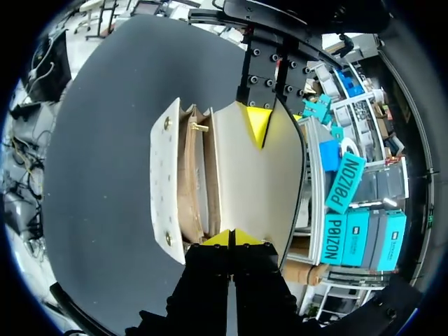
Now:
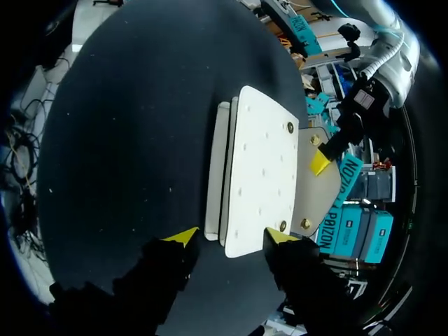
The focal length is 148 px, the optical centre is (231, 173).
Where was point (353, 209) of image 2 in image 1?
[359, 214]
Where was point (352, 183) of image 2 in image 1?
[355, 185]
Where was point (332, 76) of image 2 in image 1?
[332, 75]
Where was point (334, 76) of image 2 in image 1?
[334, 75]
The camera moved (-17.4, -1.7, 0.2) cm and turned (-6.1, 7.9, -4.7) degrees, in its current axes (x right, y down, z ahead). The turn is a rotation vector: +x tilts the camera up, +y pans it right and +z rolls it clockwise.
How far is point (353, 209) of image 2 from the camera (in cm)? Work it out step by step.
Same point in image 1: (359, 214)
Lens distortion: too large to triangulate
Depth by eye ≈ 71.5 cm
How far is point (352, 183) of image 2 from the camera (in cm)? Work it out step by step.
Same point in image 1: (355, 185)
Lens distortion: too large to triangulate
Depth by eye ≈ 71.2 cm
